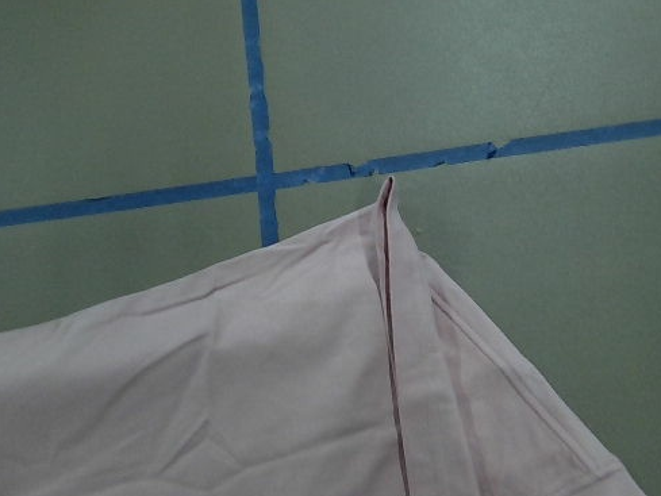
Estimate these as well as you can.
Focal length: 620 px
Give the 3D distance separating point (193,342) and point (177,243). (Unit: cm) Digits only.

5.6

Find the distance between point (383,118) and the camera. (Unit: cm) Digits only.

35.6

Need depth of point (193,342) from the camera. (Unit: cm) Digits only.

32.3

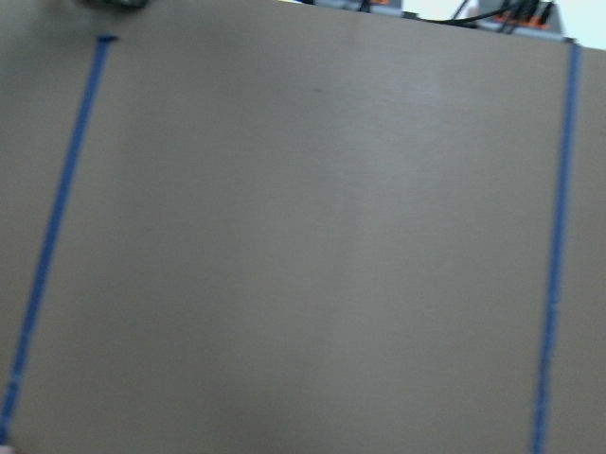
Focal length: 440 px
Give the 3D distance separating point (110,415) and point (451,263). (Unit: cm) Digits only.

28.3

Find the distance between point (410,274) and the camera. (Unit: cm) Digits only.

34.7

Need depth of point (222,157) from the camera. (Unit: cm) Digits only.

35.6

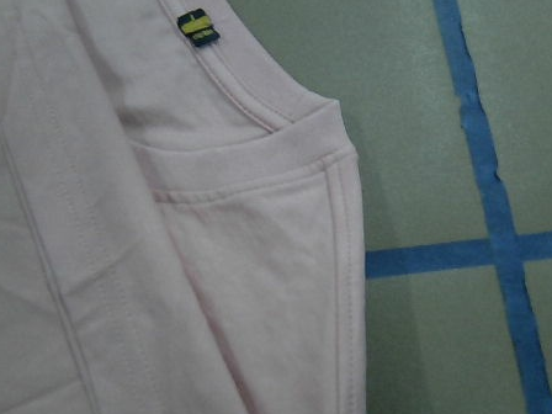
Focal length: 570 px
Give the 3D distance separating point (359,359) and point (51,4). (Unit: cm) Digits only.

18.8

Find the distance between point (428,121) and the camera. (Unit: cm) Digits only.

22.0

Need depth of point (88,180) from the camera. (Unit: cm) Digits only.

21.1

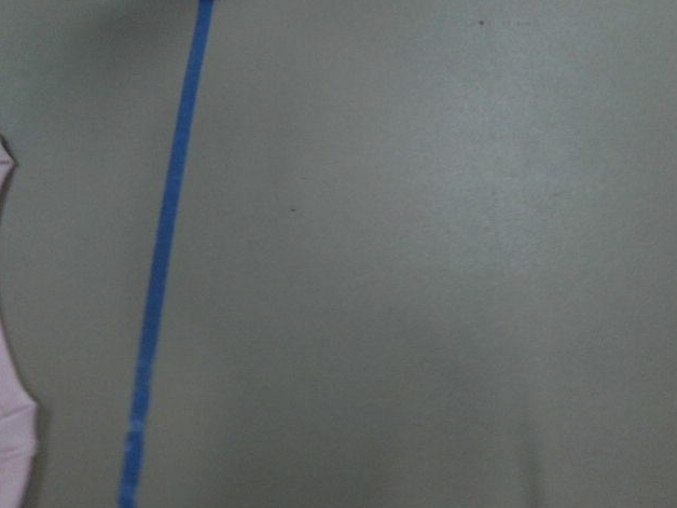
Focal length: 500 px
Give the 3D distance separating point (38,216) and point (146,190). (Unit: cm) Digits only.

6.7

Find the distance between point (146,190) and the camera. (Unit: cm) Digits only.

30.2

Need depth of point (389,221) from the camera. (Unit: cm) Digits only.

28.8

